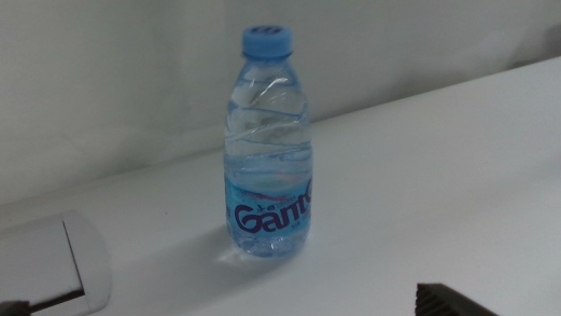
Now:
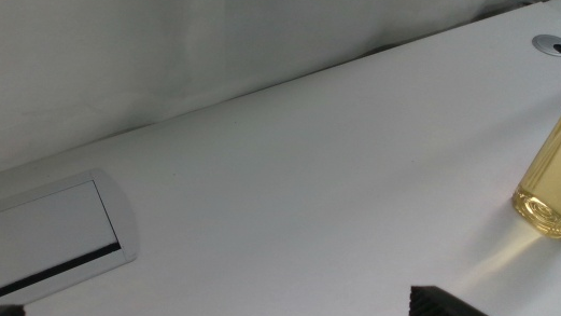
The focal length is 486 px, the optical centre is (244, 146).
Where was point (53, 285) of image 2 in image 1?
out of view
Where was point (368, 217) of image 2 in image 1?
[413, 259]
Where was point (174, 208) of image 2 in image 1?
[160, 251]
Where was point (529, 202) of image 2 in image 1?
out of view
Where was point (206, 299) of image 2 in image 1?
out of view
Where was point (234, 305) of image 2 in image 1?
out of view
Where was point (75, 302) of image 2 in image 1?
out of view
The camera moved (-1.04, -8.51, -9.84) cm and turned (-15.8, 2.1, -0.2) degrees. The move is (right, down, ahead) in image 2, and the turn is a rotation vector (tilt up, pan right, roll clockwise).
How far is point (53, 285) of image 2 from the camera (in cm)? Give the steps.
Match in image 1: out of view, so can't triangulate
Depth ≈ 42.3 cm
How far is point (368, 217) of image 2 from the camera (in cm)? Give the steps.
Match in image 1: (413, 259)
Lens distortion: small
With the camera's turn undone = (413, 259) rotated by (15.8, -2.1, 0.2) degrees = (389, 123)
Shift in y = 123 - 217 = -94 px
Pixels from centre = 123 - 146 = -23 px
Depth = (focal length · move down - pixels from centre · move ahead) / shift = (486 · (-8.51) - (-23) · (-9.84)) / (-94) = (-4135.86 - 226.32) / (-94) = -4362.18 / (-94) = 46.4 cm
